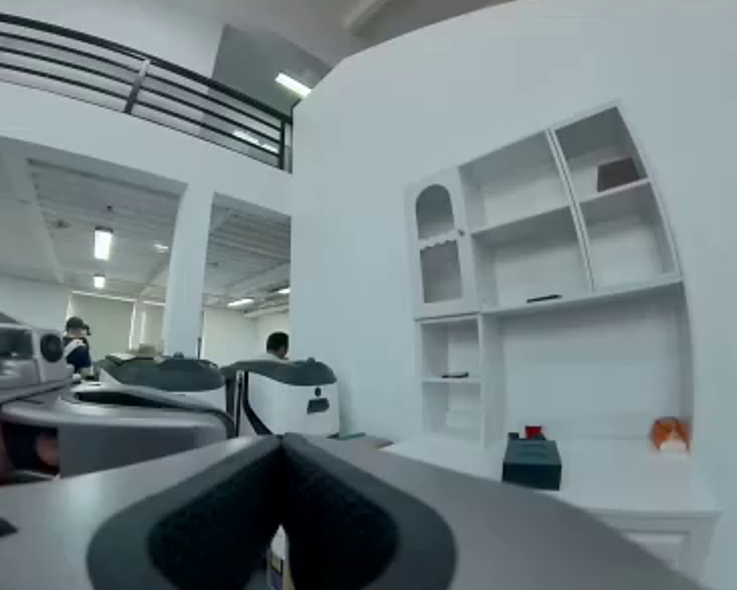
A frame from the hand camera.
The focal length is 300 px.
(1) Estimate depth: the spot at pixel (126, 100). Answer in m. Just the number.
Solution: 1.59
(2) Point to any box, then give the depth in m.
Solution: (534, 463), 0.71 m
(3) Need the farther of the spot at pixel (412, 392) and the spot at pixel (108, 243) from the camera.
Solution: spot at pixel (108, 243)
